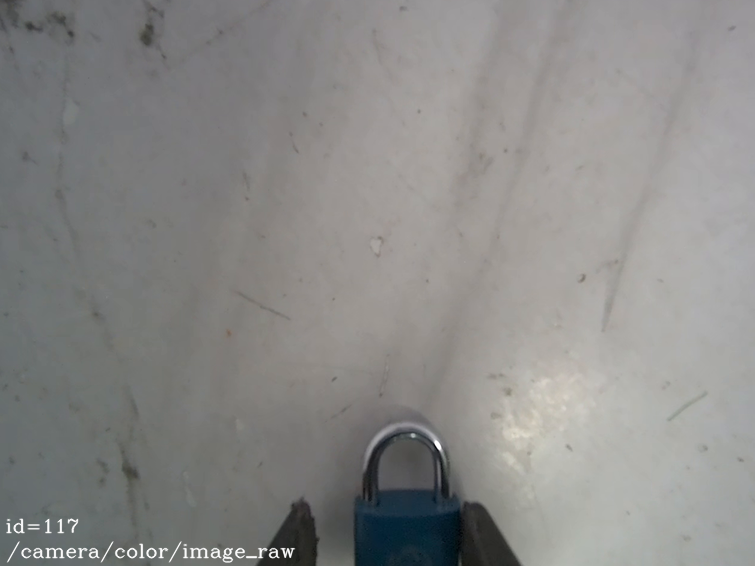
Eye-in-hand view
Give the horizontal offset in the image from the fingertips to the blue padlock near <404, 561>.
0.4cm to the right.
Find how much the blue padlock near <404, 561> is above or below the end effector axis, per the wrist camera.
0.2cm down.
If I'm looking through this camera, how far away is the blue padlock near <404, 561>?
About 9.1cm.
